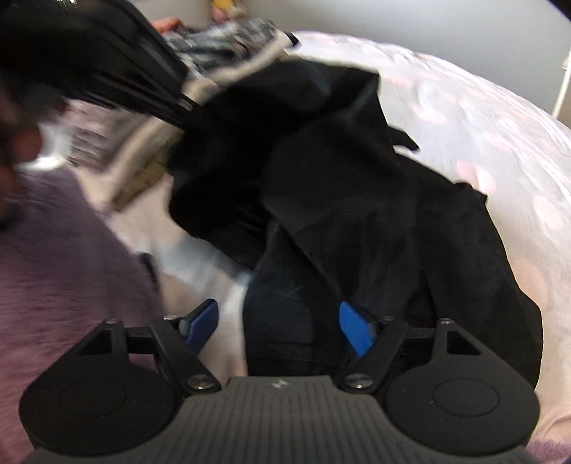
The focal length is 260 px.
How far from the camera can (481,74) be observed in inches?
43.59

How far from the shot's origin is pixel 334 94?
0.204 meters

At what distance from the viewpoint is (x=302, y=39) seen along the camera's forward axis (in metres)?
0.852

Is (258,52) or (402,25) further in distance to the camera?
(402,25)

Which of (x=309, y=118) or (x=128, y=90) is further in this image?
(x=309, y=118)

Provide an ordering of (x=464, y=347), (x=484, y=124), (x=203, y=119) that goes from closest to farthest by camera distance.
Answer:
(x=464, y=347), (x=203, y=119), (x=484, y=124)

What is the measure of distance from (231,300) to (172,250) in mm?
83

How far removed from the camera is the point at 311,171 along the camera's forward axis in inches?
7.74

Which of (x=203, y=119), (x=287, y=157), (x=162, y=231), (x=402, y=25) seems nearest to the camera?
(x=203, y=119)

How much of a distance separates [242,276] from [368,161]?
0.141 m

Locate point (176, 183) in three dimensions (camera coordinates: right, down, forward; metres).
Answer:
(-0.085, -0.045, 0.203)

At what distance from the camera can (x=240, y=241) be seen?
0.748ft

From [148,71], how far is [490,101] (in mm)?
851

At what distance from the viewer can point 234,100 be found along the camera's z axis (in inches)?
7.38

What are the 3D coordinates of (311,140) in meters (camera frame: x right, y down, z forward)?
(0.024, -0.080, 0.204)

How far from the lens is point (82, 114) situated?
231 millimetres

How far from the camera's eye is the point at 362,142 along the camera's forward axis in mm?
194

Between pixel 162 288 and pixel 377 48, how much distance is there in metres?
1.061

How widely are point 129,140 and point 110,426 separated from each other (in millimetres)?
342

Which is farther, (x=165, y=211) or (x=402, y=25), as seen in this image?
(x=402, y=25)

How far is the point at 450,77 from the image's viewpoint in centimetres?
61.0

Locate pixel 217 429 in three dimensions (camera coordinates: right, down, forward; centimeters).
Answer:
(-1.2, 3.7, 4.1)

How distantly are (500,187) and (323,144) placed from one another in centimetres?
29.8
